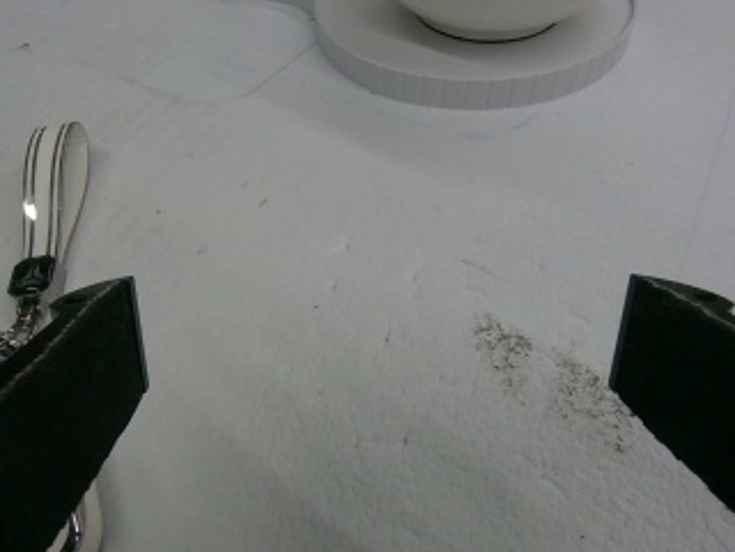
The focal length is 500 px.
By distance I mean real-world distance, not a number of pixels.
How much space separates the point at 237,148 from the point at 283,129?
0.077ft

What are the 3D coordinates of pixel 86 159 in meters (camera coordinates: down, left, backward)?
(-0.052, 0.125, -0.211)

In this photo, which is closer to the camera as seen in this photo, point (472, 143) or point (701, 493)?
point (701, 493)

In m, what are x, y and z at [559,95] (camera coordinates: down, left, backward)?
(-0.083, -0.088, -0.238)

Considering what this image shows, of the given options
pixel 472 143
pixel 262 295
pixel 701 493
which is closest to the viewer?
pixel 701 493

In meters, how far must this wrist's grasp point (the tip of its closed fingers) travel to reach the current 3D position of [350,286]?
0.063

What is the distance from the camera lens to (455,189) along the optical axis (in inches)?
8.02

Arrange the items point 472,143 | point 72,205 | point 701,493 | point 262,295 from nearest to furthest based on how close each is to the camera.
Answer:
1. point 701,493
2. point 262,295
3. point 72,205
4. point 472,143

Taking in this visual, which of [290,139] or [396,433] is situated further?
[290,139]

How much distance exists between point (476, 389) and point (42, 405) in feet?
0.390

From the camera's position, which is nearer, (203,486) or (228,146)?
(203,486)

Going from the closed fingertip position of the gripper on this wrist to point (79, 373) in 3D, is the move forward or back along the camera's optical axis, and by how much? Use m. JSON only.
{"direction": "back", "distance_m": 0.044}

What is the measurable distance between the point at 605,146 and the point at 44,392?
8.74 inches

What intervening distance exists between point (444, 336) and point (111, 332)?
0.108 metres

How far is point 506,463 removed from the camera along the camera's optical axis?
0.456 ft

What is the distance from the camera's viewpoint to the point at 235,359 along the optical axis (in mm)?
159

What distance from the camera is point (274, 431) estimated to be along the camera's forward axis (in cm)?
14.4

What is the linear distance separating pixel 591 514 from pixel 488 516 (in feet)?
0.085

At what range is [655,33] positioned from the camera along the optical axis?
271 millimetres

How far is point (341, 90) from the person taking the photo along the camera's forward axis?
24.8 cm

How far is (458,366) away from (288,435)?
0.182ft

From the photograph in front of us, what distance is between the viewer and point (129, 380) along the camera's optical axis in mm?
83

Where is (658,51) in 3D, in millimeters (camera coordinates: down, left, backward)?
(-112, -144, -260)

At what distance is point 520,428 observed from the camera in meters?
0.145

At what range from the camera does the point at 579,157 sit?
21.4 centimetres

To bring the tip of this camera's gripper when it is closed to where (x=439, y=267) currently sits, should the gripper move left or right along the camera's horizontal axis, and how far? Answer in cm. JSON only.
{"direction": "right", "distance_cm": 2.6}

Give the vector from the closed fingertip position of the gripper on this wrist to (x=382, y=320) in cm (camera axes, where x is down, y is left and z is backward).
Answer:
(0.8, -0.6, -5.4)
